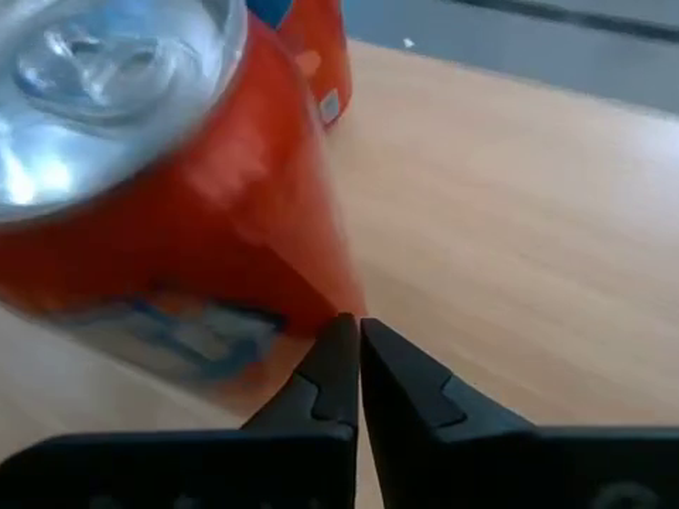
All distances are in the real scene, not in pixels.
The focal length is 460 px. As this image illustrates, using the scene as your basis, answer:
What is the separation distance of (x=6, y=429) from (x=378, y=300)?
194mm

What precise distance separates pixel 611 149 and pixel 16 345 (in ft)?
1.00

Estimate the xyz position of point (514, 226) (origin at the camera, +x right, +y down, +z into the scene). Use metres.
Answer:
(0.069, -0.011, 0.182)

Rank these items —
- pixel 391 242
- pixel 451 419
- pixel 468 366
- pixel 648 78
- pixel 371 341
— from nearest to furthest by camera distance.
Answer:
1. pixel 451 419
2. pixel 371 341
3. pixel 468 366
4. pixel 391 242
5. pixel 648 78

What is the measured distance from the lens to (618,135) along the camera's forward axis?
0.20 metres

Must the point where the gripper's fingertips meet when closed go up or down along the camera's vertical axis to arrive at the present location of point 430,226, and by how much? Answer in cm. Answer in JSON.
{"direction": "up", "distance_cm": 3.0}

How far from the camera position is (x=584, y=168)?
0.19m

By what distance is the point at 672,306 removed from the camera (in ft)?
0.52

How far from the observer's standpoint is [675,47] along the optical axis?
4.376 ft

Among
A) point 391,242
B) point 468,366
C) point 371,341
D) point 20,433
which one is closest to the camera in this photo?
point 371,341

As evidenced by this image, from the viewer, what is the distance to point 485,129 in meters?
0.20

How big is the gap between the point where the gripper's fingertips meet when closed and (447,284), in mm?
74

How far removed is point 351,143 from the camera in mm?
211

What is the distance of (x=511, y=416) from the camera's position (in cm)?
6.3

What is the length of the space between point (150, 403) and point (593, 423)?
18.2 cm

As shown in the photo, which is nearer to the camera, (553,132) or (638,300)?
(638,300)

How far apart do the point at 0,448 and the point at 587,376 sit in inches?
10.08

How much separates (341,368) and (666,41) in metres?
1.71

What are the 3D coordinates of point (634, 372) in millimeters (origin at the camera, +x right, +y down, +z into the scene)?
(95, 38, 150)

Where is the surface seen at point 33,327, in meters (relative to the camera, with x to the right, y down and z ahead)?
(-0.167, 0.040, 0.242)

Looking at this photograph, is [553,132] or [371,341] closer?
[371,341]

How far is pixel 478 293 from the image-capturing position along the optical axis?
17.1 cm

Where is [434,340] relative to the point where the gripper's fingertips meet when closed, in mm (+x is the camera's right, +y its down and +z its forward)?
(27, 12, 55)

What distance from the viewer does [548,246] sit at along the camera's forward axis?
0.578 ft

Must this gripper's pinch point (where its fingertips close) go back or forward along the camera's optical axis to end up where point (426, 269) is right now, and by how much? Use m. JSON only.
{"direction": "forward", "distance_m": 0.069}

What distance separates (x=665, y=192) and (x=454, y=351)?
0.10 m

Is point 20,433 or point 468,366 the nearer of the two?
point 468,366
